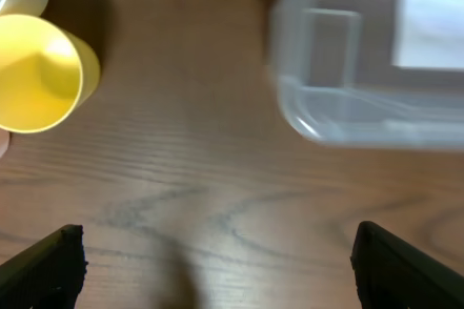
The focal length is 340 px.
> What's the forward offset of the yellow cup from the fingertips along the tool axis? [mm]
Still 207 mm.
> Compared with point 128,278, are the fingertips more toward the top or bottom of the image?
The fingertips are nearer the top of the image than point 128,278.
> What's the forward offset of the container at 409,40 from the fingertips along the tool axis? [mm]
Still 241 mm.
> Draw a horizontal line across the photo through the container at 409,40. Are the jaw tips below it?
Yes.
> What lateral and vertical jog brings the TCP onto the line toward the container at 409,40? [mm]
That's 182 mm to the right and 1 mm up.
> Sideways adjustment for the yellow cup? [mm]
153 mm to the left.
